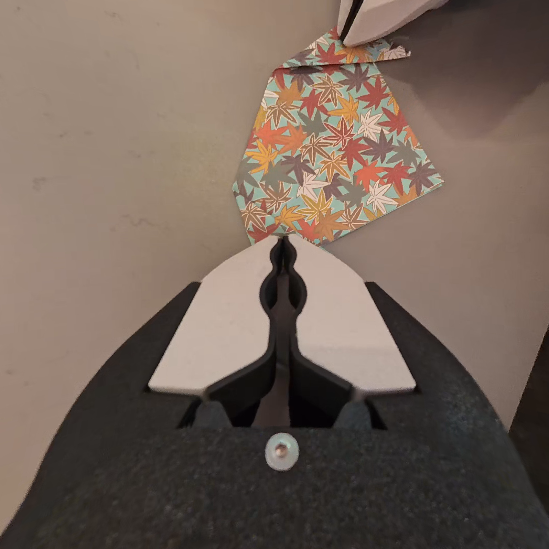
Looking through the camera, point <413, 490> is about 4.6 cm away.
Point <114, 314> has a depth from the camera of 14.5 cm.
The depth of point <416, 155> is 14.7 cm.
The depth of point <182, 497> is 4.7 cm.
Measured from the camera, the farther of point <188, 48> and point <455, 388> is point <188, 48>.
